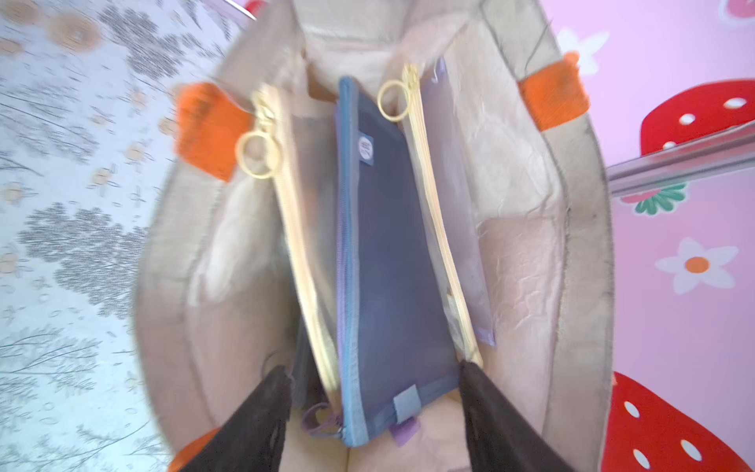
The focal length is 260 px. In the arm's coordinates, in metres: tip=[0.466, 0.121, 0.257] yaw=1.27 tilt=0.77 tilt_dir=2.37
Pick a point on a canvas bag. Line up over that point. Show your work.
Canvas bag: at (511, 245)
Going straight down, the gripper lands at: (321, 341)
Error right in the picture ~ 0.166 m
Error up in the picture ~ 0.069 m
Picture right, in the arm's axes = (cos(yaw), sin(yaw)) = (cos(1.27), sin(1.27)) = (0.296, 0.955)
Picture up, in the arm's axes = (-sin(yaw), cos(yaw)) = (-0.955, 0.296)
Move = error right * picture right + error up * picture up = 0.166 * (0.296, 0.955) + 0.069 * (-0.955, 0.296) = (-0.017, 0.179) m
New position = tip + move = (0.466, 0.121) + (-0.017, 0.179) = (0.449, 0.300) m
Length of the move = sqrt((-0.017)**2 + 0.179**2) = 0.180 m
Already lined up (within 0.02 m)? 0.180 >= 0.02, so no
